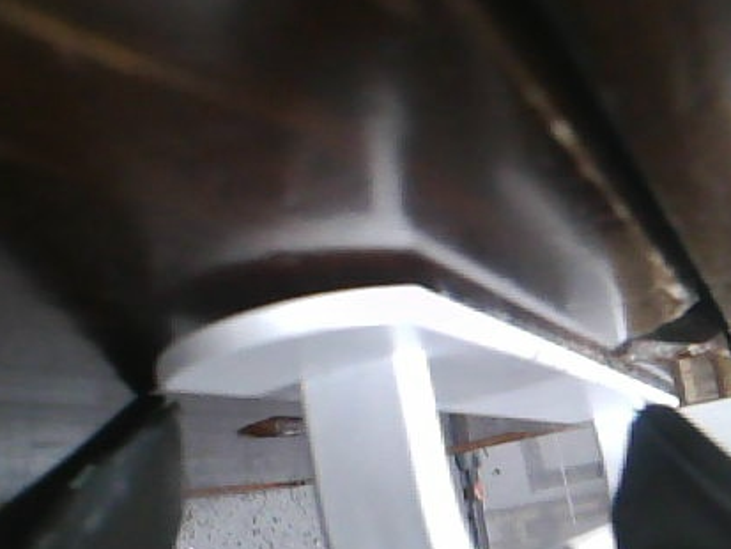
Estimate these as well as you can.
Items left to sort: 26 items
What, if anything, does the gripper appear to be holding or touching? The white object lies between the gripper's fingers, but it is not clear whether they are touching it.
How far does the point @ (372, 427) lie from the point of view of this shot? It's about 0.100 meters away.
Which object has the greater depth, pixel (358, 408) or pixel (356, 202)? I'd go with pixel (358, 408).
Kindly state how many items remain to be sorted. There are 26 items left to sort.
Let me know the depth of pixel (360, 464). 0.100 meters or so.
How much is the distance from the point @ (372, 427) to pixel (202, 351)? approx 0.024 meters
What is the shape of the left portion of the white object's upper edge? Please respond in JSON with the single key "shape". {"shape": "curved"}
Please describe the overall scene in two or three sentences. A glossy dark brown surface fills the upper part of the view and carries a blurred reflection. Below it is a smooth white object with a flat, partly curved top and upright supports, with dark gripper fingers visible at the lower left and lower right. The background includes grey areas and a speckled pale surface.
